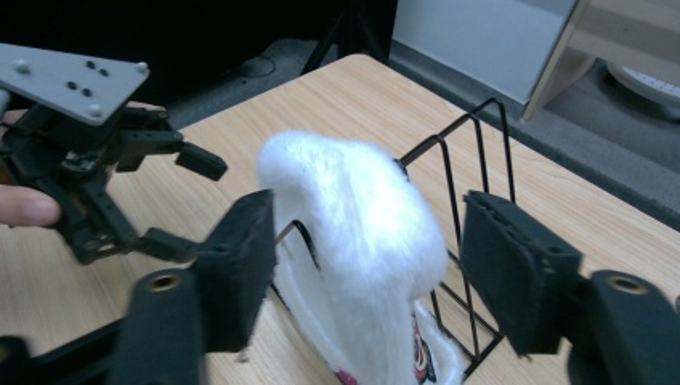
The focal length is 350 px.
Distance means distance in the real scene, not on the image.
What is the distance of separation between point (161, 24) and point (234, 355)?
1.276m

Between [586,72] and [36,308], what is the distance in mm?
2051

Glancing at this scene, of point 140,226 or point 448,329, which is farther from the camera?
point 140,226

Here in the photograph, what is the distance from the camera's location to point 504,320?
81mm

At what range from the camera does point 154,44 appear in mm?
1227

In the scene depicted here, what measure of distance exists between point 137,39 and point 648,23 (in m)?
1.577

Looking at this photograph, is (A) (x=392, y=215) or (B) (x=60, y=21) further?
(B) (x=60, y=21)

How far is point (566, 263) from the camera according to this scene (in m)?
0.067

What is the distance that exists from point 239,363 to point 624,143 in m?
1.584

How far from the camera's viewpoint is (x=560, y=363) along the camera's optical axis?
0.929 ft

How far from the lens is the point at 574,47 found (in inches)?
45.41

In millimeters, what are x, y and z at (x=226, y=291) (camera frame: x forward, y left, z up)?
(68, 22, -19)

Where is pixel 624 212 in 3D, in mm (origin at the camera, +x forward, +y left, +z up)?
(384, -317, -23)

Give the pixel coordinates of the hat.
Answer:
(361,217)

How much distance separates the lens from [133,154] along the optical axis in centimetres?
26.2

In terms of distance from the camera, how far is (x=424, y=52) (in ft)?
5.224

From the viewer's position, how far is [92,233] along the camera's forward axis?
0.213m
